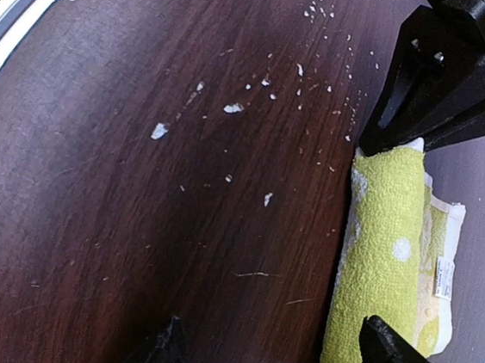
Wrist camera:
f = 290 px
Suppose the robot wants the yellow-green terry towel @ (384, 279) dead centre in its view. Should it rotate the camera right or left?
Right.

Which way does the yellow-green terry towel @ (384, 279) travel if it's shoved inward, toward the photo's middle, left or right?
Left.

